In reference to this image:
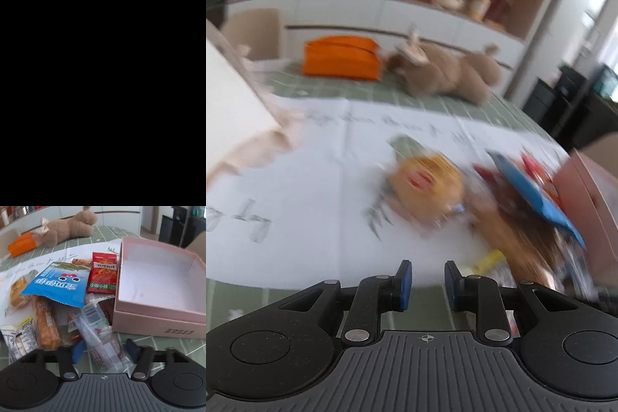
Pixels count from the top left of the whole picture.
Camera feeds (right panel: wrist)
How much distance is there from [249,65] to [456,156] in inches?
19.09

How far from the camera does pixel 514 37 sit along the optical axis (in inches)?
39.61

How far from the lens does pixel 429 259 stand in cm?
20.3

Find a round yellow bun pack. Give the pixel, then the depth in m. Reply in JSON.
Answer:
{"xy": [426, 186], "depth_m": 0.204}

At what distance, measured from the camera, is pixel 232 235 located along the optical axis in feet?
0.528

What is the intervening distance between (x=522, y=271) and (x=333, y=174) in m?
0.208

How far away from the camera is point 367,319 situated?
6.9 centimetres

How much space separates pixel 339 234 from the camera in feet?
0.641

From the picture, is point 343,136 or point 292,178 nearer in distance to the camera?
point 292,178

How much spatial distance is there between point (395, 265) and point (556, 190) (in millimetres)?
289

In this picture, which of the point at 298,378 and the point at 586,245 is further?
the point at 586,245

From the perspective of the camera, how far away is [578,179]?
0.928 feet

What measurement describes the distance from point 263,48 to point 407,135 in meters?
1.013

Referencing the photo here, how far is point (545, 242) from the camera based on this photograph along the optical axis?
0.221 meters

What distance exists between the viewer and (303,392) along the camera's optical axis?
38 millimetres

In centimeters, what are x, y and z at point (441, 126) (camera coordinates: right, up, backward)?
(4.6, 12.7, -36.3)

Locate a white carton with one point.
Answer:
(207, 88)

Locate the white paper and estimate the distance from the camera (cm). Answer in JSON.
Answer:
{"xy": [299, 190], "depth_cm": 21.3}

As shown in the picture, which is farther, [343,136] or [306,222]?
[343,136]

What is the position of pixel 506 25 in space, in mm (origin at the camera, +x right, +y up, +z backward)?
(586, 1171, -1108)
